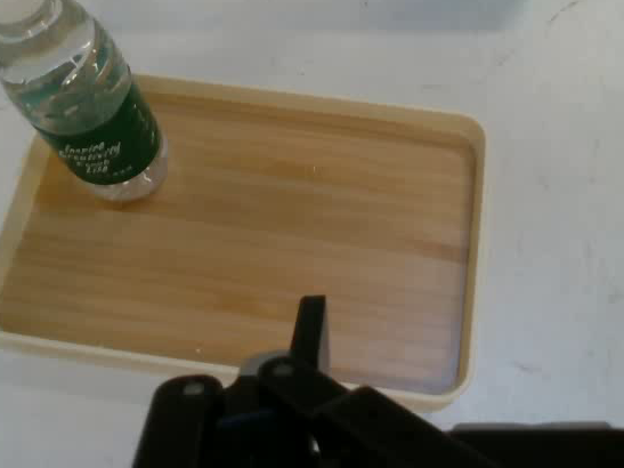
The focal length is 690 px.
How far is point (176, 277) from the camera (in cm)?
44.1
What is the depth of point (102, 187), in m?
0.431
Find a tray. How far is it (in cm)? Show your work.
Location: (293, 196)
Endpoints: (13, 204), (476, 267)
Apparent span = √((476 - 13)² + (267 - 204)²) = 467 px
Physical span ≈ 30.4 cm
Distance from the camera = focal length · physical span / apparent span = 690 · 30.4 / 467 = 44.9 cm
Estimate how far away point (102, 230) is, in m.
0.455
